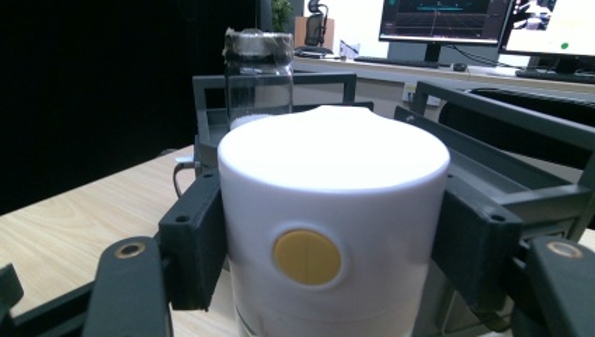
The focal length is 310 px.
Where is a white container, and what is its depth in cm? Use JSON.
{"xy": [333, 172], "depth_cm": 6.5}
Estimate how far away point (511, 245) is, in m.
0.070
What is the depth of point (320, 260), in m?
0.065
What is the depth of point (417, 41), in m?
1.707
